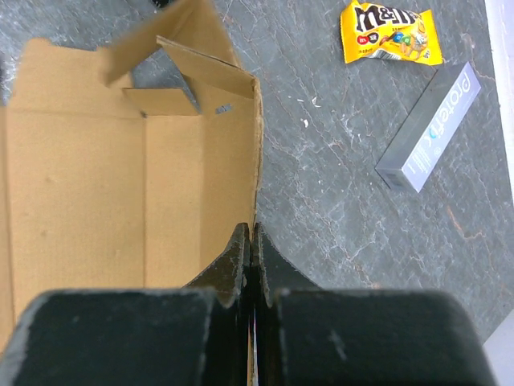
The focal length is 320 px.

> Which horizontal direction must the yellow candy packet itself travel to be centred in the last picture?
left
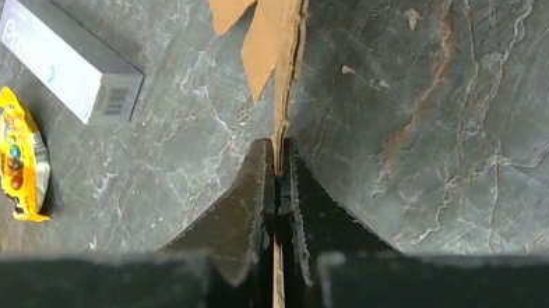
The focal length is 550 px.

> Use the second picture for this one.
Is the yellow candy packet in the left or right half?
left
